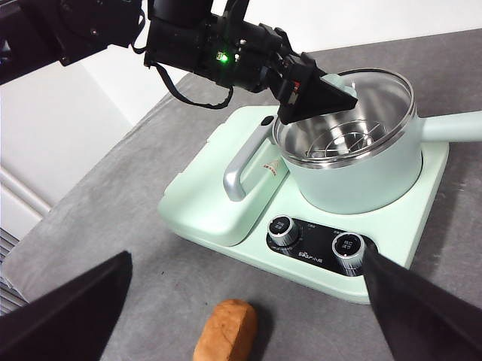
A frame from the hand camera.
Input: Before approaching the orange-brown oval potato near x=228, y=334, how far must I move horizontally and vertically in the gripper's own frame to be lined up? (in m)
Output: 0.021 m left, then 0.220 m down
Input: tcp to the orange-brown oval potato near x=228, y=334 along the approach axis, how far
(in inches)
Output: 7.1 in
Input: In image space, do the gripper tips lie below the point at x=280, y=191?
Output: yes
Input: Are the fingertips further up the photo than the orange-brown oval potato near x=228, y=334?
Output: yes
